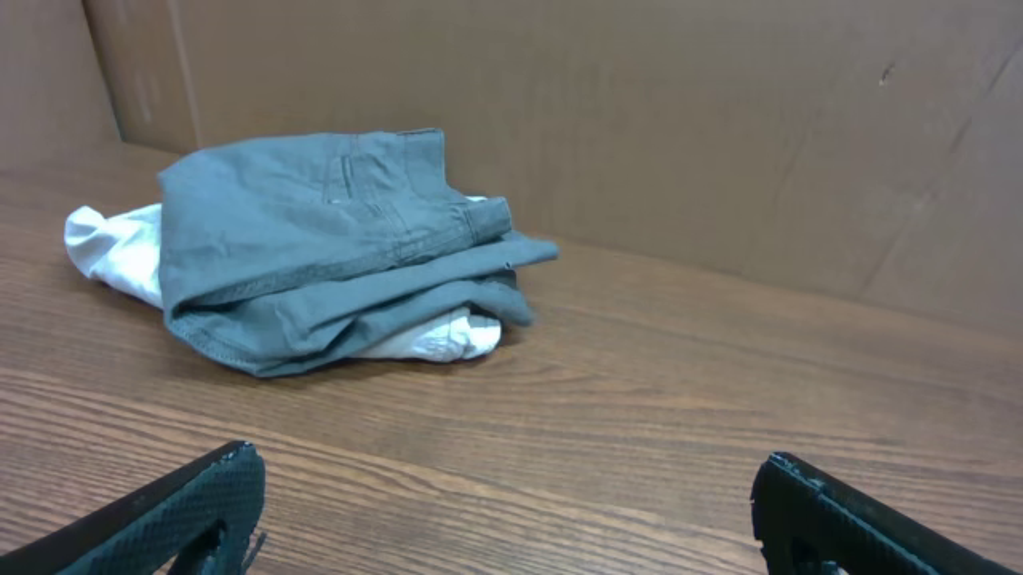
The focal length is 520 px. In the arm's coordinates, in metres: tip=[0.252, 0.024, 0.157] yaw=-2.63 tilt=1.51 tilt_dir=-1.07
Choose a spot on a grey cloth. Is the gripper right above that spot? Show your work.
Grey cloth: at (328, 246)
Spot straight below the gripper: below the image
Gap right in the image ~ -0.112 m
Gap up in the image ~ 0.266 m
Image right, in the arm's axes = (cos(yaw), sin(yaw)) = (cos(-2.63), sin(-2.63)) = (-0.872, -0.490)
Image up, in the arm's axes = (-sin(yaw), cos(yaw)) = (0.490, -0.872)
Move = gap right * image right + gap up * image up = -0.112 * (-0.872, -0.490) + 0.266 * (0.490, -0.872) = (0.228, -0.177) m
New position = tip + move = (0.252, 0.024) + (0.228, -0.177) = (0.480, -0.153) m
Distance to move = sqrt(0.228**2 + (-0.177)**2) = 0.289 m
Lined up (within 0.02 m)? 0.289 >= 0.02, so no
